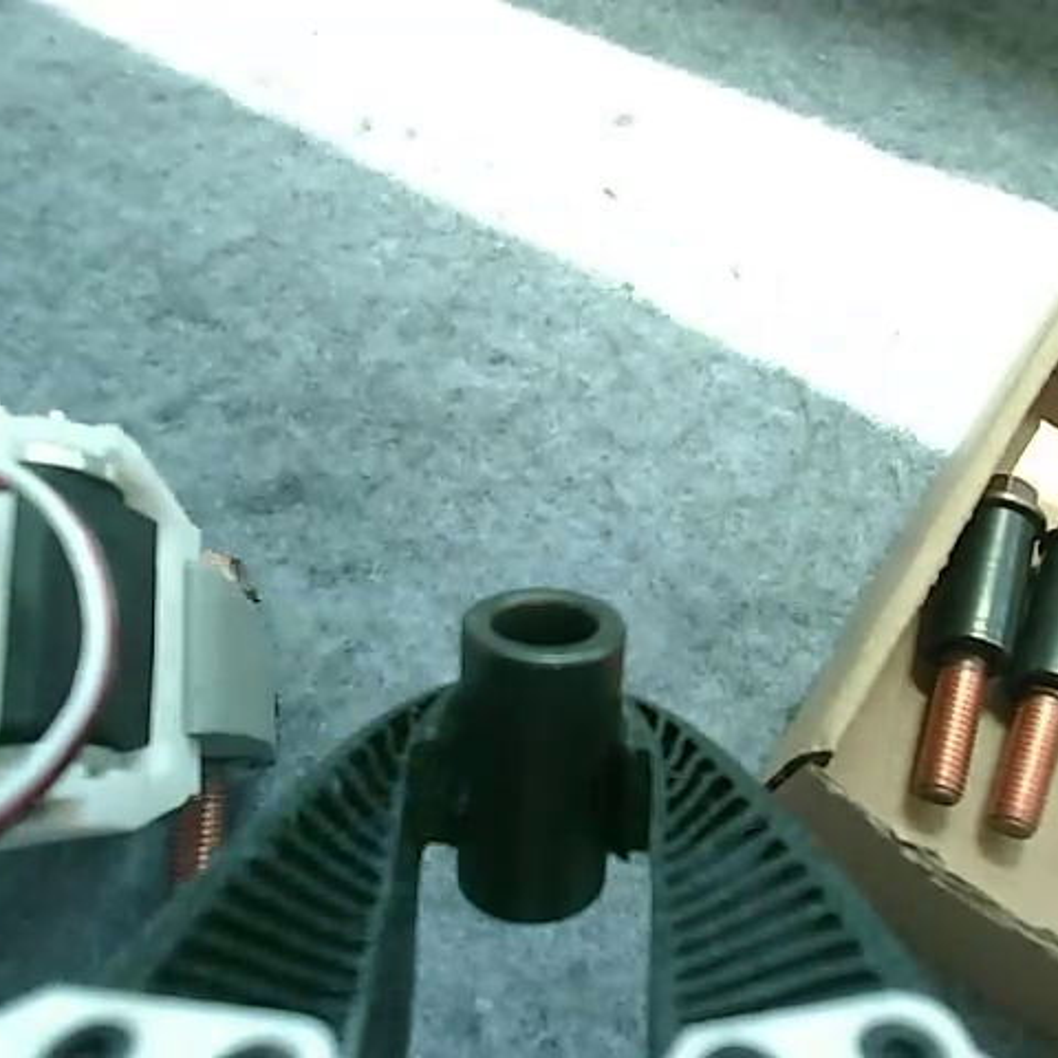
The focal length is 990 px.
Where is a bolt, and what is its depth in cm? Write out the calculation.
Position in the image: (977, 596)
Opposite edges: (923, 797), (1010, 476)
Size in the image = √((1010 − 923)² + (797 − 476)²) = 333 px
Actual size ≈ 7.4 cm
Depth = focal length × actual size ÷ size in the image = 990 × 7.4 ÷ 333 = 22.0 cm
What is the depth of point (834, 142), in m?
0.299
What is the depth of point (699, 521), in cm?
23.0
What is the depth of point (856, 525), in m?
0.234
